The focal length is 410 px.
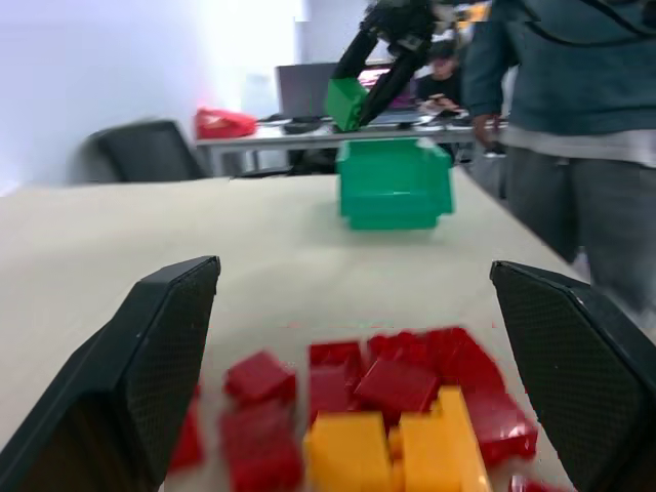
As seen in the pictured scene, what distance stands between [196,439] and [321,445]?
7.5cm

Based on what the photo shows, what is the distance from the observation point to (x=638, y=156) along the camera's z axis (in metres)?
0.800

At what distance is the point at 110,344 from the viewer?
0.061 meters

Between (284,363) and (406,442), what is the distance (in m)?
0.120

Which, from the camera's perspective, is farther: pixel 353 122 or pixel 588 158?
pixel 588 158

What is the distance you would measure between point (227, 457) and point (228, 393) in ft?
0.188

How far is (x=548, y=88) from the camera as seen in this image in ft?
2.867

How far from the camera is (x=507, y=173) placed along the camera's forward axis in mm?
950

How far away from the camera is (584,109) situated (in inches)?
33.15

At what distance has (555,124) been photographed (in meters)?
0.882

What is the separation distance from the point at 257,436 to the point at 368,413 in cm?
5.6

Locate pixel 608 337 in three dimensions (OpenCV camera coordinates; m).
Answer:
(0.045, 0.014, 0.063)

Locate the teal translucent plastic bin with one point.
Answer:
(396,182)

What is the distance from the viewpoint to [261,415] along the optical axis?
213mm

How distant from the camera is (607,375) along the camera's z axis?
2.45 inches

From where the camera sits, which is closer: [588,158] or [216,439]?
[216,439]

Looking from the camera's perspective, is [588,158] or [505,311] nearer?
[505,311]

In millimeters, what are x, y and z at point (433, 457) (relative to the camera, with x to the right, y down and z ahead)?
(43, 86, 164)
